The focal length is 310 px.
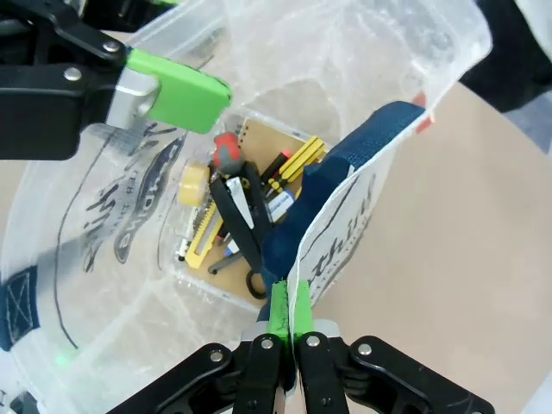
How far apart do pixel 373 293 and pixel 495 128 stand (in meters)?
0.30

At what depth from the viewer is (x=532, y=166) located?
0.37 meters

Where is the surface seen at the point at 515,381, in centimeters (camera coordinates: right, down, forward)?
(41.8, 29.9, 38.4)

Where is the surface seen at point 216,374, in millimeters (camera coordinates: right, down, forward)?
(-20, 50, 87)

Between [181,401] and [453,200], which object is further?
[453,200]

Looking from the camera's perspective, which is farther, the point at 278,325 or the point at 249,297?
the point at 249,297

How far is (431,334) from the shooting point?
0.39m

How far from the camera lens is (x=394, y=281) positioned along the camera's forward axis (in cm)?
39.1

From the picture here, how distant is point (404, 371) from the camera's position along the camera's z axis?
80 millimetres

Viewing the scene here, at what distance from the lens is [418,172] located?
383 millimetres

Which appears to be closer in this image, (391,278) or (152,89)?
(152,89)

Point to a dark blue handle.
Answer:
(345, 164)

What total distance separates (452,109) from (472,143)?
5.6cm

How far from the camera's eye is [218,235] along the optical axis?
1.215 ft

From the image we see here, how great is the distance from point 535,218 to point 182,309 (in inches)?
21.04

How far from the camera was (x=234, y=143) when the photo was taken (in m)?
0.33

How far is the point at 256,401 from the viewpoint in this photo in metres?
0.07

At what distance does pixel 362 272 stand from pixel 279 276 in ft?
0.91
